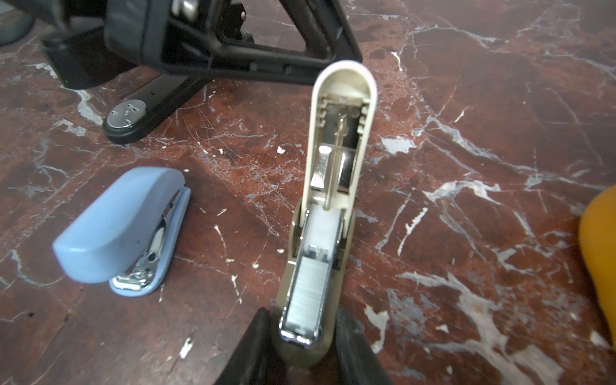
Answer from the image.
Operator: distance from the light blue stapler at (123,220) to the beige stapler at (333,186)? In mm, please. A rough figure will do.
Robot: 91 mm.
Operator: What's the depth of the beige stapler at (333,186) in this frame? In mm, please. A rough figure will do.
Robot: 88 mm.
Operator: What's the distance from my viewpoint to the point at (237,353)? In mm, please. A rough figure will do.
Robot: 69 mm.
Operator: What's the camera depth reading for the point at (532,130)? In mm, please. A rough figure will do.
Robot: 143 mm.
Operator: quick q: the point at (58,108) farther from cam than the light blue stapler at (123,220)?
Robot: Yes.
